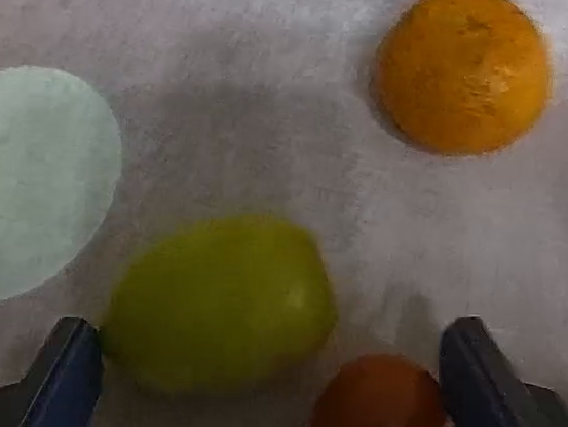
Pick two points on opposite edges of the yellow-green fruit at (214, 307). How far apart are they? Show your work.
True span ~ 3.1 cm
Edge pixels: (187, 227), (242, 388)
Span in the image = sqrt((242 - 187)**2 + (388 - 227)**2) = 170 px
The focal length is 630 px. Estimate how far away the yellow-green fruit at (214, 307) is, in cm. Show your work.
Depth = focal length * true span / span in the image = 630 * 3.1 / 170 = 11.5 cm
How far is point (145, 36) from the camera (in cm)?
17.2
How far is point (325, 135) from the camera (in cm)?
15.7
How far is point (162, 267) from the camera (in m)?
0.113
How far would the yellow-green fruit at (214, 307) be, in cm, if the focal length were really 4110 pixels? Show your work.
Depth = focal length * true span / span in the image = 4110 * 3.1 / 170 = 74.9 cm
